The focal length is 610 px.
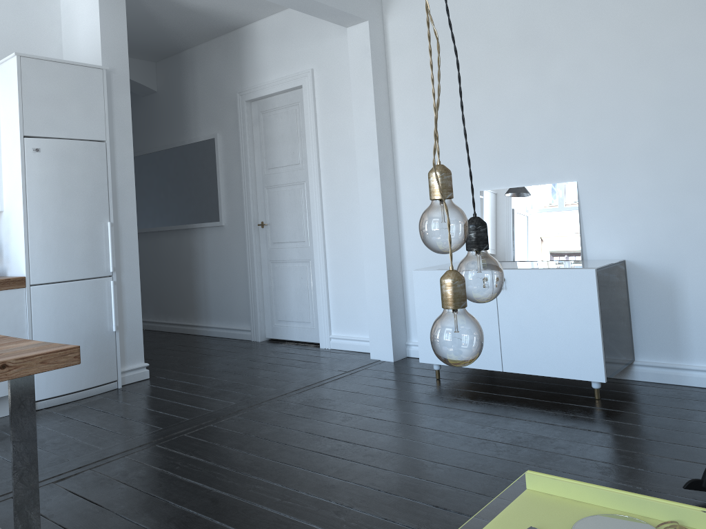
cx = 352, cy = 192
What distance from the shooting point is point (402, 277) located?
480 cm

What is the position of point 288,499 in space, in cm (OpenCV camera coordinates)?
(-26, 122, 240)

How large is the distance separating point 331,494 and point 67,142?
3072 mm

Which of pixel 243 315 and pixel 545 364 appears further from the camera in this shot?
pixel 243 315

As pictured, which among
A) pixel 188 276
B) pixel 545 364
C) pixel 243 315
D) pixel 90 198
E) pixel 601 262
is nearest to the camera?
pixel 545 364

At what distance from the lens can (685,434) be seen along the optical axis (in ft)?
9.12

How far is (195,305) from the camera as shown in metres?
6.56

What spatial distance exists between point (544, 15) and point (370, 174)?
1.69 m

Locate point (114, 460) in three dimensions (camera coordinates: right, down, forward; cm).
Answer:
(-117, 131, 296)

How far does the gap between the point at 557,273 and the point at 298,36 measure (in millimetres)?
3266

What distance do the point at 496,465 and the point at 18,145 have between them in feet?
11.6

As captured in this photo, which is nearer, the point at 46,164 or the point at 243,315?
the point at 46,164

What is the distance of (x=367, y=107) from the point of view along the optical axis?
4.77 meters

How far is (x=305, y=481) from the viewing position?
2556 millimetres

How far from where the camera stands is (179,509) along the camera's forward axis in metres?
2.39

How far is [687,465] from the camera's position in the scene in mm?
2448

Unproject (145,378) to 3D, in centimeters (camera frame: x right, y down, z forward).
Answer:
(-158, 142, 462)

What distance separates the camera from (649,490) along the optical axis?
226 centimetres

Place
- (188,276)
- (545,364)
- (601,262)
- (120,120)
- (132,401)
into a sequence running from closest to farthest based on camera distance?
(545,364)
(132,401)
(120,120)
(601,262)
(188,276)

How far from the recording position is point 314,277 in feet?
18.0

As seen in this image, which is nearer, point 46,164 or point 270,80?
point 46,164

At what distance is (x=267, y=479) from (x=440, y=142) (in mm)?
2741

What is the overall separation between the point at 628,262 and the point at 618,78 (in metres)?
1.13
